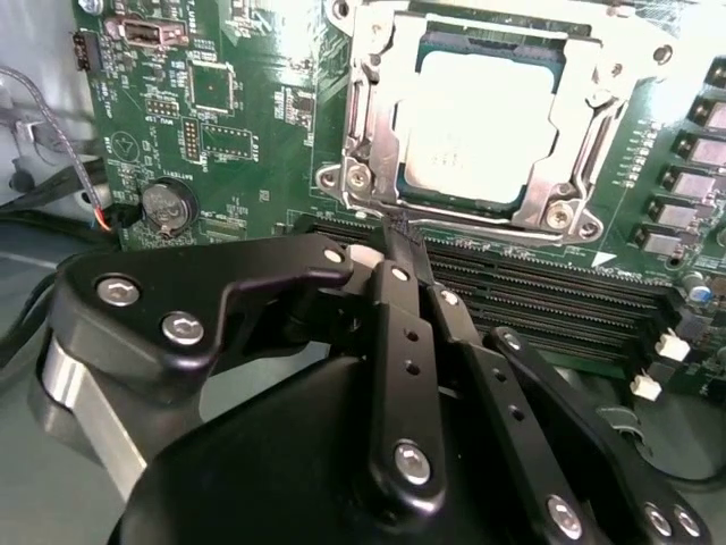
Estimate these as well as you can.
What is the Euclidean distance between the surface at (438, 187) and the cpu cover at pixel (482, 114) in mm? A rough figure will do.
=> approximately 27mm
Judging from the image, how far is the surface at (357, 511) from the surface at (58, 419) in mm? A rough figure will do.
=> approximately 55mm
What distance separates the cpu cover at pixel (482, 114) from the camera in mm? A rough figure will do.
=> approximately 137mm
what depth is the surface at (357, 511) at
Use mm. A rough figure will do.
=> approximately 62mm
